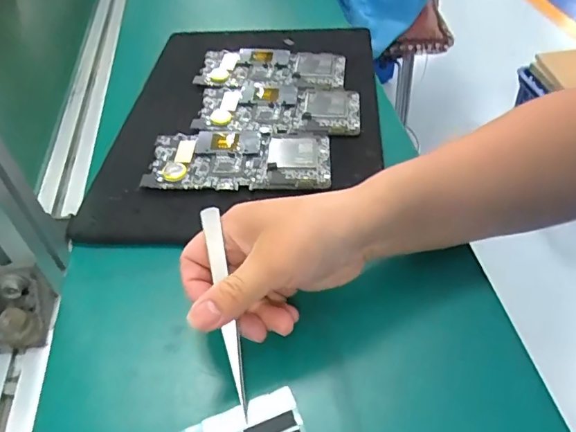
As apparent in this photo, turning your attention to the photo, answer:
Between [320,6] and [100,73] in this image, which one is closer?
[100,73]

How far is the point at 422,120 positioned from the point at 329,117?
1432 millimetres

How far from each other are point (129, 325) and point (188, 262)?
0.08 m

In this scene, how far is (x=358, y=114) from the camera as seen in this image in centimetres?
46.1

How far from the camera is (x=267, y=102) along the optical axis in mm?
472

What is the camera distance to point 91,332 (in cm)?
33.3

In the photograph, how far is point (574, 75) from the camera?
4.595 ft

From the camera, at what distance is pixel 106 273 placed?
0.36 metres

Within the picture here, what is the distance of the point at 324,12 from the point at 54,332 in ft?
2.69

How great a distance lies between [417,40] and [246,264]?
3.040 ft

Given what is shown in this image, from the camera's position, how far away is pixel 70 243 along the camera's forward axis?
1.240 feet

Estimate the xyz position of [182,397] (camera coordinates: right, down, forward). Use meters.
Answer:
(-0.064, 0.109, 0.295)

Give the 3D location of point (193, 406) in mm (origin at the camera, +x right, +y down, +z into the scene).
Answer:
(-56, 113, 289)

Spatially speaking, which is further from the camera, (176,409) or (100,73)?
(100,73)

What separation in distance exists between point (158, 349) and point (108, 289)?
6.6 centimetres

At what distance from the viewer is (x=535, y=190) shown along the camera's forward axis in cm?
32.7

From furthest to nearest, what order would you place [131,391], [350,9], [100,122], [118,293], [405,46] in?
[405,46] → [350,9] → [100,122] → [118,293] → [131,391]

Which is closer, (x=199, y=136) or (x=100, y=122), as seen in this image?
(x=199, y=136)

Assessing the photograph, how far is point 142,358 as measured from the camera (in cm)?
31.9

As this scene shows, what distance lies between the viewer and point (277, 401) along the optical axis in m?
0.29

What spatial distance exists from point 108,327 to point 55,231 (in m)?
0.08

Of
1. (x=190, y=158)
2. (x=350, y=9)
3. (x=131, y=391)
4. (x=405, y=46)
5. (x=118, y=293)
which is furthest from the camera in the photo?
(x=405, y=46)

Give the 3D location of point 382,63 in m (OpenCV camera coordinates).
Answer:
(0.219, -0.354, 1.136)
